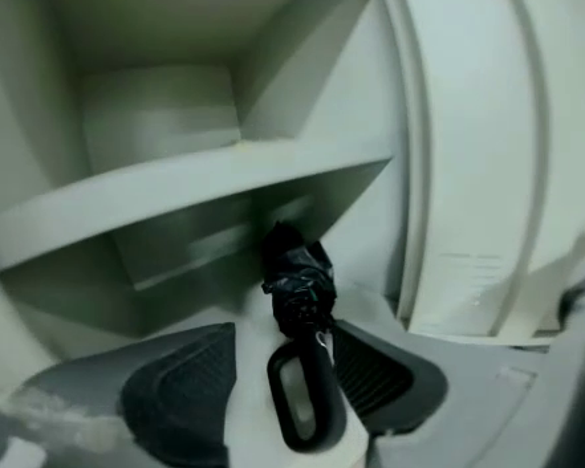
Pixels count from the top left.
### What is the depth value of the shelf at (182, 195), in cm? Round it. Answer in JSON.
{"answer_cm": 7}

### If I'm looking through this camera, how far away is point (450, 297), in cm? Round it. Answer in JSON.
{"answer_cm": 18}

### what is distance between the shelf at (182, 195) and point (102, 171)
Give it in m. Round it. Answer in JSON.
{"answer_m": 0.35}

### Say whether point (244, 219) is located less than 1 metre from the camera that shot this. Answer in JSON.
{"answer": true}

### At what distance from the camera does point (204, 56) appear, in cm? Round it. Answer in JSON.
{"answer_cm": 27}

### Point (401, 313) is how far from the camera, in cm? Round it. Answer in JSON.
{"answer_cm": 23}

